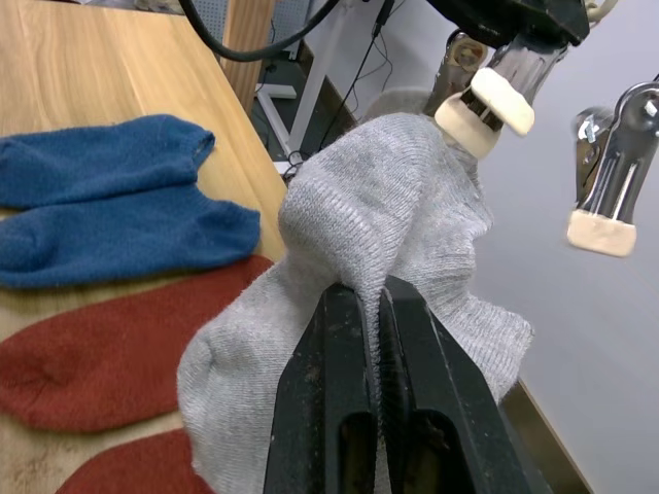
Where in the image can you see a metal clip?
(493,91)

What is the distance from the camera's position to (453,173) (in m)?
0.129

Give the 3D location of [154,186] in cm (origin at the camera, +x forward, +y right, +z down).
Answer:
(31.7, -13.7, -4.7)

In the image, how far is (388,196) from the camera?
102 millimetres

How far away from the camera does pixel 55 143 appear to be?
30.7 cm

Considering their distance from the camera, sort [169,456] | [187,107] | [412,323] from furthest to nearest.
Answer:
1. [187,107]
2. [169,456]
3. [412,323]

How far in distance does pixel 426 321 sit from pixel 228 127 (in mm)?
378

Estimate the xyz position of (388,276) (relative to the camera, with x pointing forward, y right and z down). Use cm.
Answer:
(9.4, 1.4, 0.7)

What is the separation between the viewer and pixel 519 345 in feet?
0.351

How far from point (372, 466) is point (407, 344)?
0.066 ft

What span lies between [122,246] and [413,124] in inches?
8.83

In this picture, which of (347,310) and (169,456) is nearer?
(347,310)

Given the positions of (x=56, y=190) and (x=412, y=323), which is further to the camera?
(x=56, y=190)

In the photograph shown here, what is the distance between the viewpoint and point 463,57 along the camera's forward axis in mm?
148

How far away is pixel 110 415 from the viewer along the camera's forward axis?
0.701ft

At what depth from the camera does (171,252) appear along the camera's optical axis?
28.1 centimetres

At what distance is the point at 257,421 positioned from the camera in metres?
0.104

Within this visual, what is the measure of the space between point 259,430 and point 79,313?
0.609 feet

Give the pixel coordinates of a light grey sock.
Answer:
(411,247)
